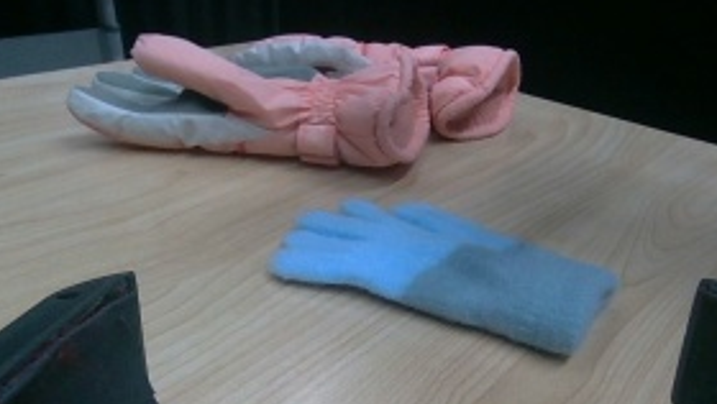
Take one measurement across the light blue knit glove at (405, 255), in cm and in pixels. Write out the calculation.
Physical size ≈ 13.3 cm
Edges: (295, 225), (601, 309)
Size in pixels = √((601 − 295)² + (309 − 225)²) = 317 px
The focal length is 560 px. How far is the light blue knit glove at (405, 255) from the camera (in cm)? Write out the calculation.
Distance = focal length × physical size / size in pixels = 560 × 13.3 / 317 = 23.5 cm
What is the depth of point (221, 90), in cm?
30.6
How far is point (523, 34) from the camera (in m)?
0.610
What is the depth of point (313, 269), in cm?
22.6
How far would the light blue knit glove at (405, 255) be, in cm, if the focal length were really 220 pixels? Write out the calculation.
Distance = focal length × physical size / size in pixels = 220 × 13.3 / 317 = 9.2 cm
